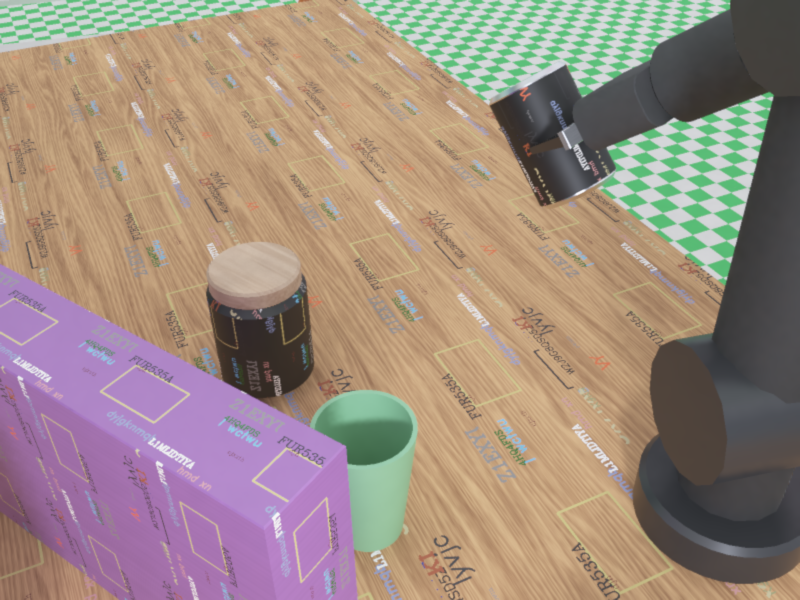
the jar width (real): 7.2 centimetres
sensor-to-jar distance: 61.2 centimetres
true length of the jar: 11.8 centimetres
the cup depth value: 56.1 centimetres
